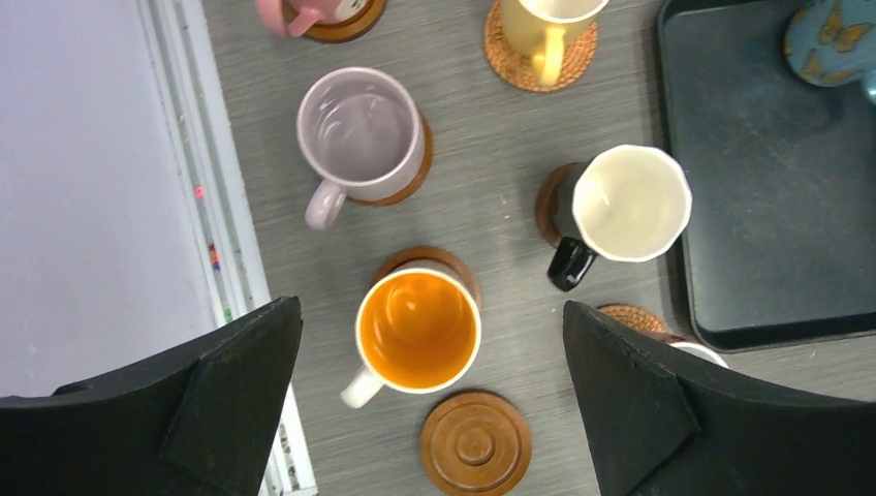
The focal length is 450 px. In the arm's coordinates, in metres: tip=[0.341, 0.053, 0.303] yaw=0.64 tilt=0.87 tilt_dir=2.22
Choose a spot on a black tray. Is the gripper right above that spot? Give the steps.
Black tray: at (771, 134)
Going straight down, the gripper lands at: (437, 275)
Gap right in the picture ≈ 0.322 m
Gap up in the picture ≈ 0.131 m
Picture right, in the arm's axes = (cos(yaw), sin(yaw)) = (cos(0.64), sin(0.64)) = (0.802, 0.597)
Picture up, in the arm's axes = (-sin(yaw), cos(yaw)) = (-0.597, 0.802)
Move = gap right · picture right + gap up · picture up = 0.322 · (0.802, 0.597) + 0.131 · (-0.597, 0.802) = (0.180, 0.297) m
Goal = tip + move = (0.341, 0.053) + (0.180, 0.297) = (0.521, 0.350) m
Length of the move = √(0.180² + 0.297²) = 0.347 m
Lined up (within 0.02 m)? 0.347 ≥ 0.02, so no
